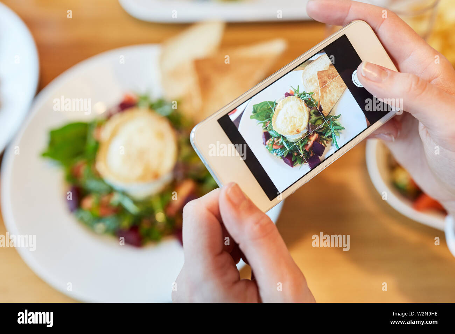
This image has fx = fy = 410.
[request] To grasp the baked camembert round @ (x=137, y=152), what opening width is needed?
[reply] 7.9 cm or so.
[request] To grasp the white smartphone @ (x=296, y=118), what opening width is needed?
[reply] 6.5 cm or so.
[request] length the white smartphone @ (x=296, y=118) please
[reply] Estimated 13.1 cm.
